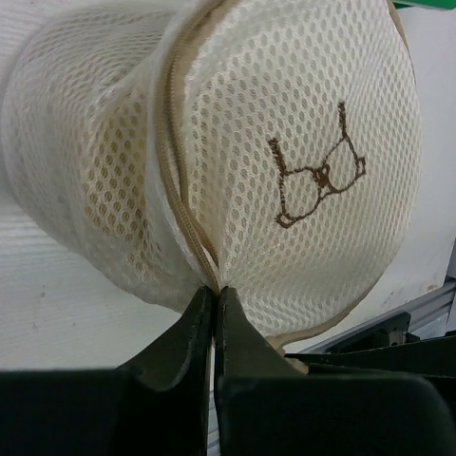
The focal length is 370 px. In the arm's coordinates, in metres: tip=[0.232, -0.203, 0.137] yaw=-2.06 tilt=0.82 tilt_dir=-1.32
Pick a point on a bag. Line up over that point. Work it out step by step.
Bag: at (215, 142)
Spot straight below the gripper: (107, 218)
Offset right in the picture ≈ 0.000 m
Offset up in the picture ≈ 0.058 m
Picture right, in the arm's axes = (cos(yaw), sin(yaw)) = (cos(-2.06), sin(-2.06)) = (-0.470, -0.883)
Picture up, in the arm's axes = (-sin(yaw), cos(yaw)) = (0.883, -0.470)
Move = offset right × picture right + offset up × picture up = 0.000 × (-0.470, -0.883) + 0.058 × (0.883, -0.470) = (0.051, -0.027) m
Goal = tip + move = (0.232, -0.203) + (0.051, -0.027) = (0.283, -0.230) m
Distance to move = √(0.051² + (-0.027)²) = 0.058 m
Already lined up (within 0.02 m)? 0.058 ≥ 0.02, so no
